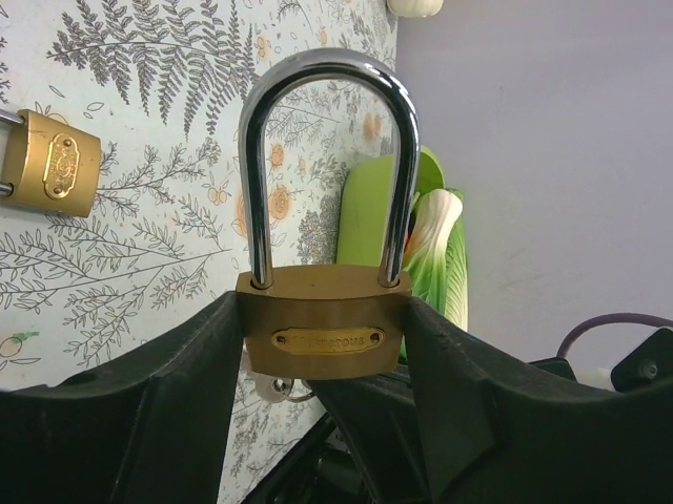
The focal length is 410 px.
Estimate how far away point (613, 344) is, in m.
0.58
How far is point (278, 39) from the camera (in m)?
0.32
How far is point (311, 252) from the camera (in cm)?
41.2
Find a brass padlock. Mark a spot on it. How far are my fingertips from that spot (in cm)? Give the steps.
Where the fingertips would meet: at (324, 305), depth: about 14.9 cm
Brass padlock: at (319, 320), depth: about 13.4 cm
Forward = object depth - fingertip depth = 13.4 - 14.9 = -1.5 cm
Right of the fingertips: about -0.2 cm
Down from the fingertips: about 0.3 cm
Total distance = sqrt(forward^2 + right^2 + down^2) = sqrt((-1.5)^2 + (-0.2)^2 + 0.3^2) = 1.5 cm
